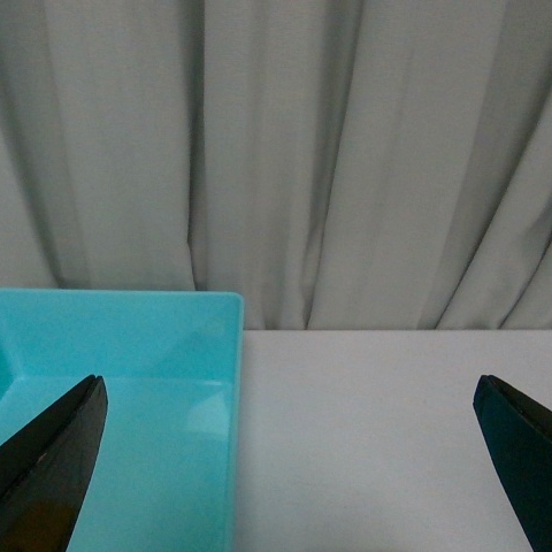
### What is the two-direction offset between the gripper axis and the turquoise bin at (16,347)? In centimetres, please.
22.8 left and 20.8 down

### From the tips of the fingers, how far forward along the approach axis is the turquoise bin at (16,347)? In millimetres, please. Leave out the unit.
277

